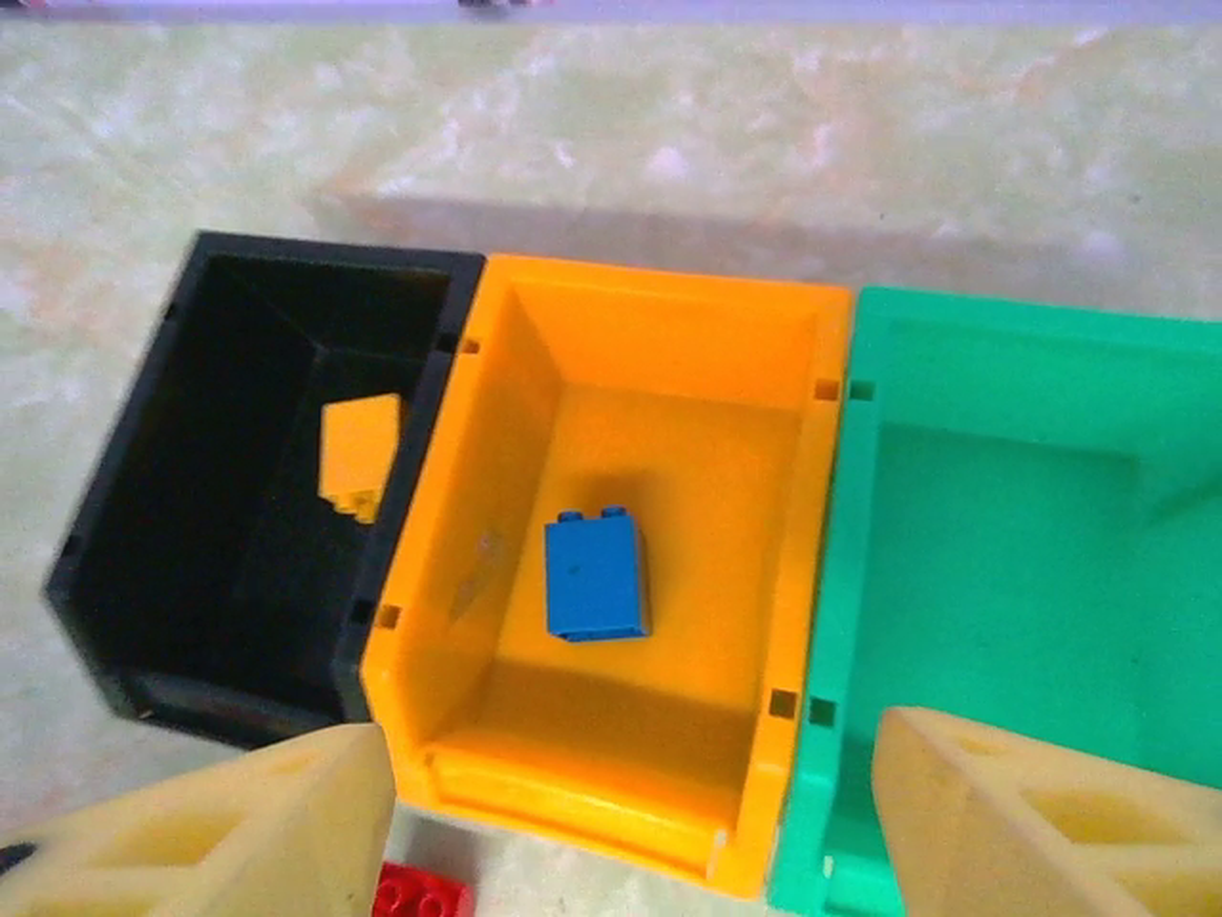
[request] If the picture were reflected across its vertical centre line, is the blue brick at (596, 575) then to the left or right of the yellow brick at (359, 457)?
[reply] left
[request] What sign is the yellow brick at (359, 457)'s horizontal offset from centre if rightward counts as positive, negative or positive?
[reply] negative
